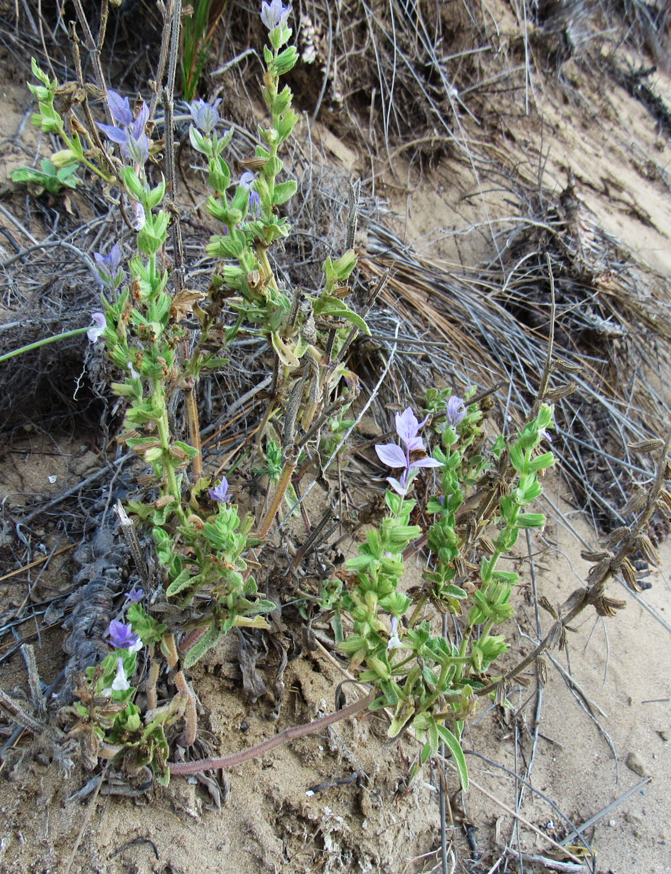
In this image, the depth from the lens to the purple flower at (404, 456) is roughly 31.3 cm.
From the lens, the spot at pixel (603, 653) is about 44.5 cm away.
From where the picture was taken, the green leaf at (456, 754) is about 29.5 cm away.
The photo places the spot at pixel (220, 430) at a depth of 42.9 cm.
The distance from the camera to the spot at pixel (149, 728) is 29.8 cm.
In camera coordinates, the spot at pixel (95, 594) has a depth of 35.0 cm.
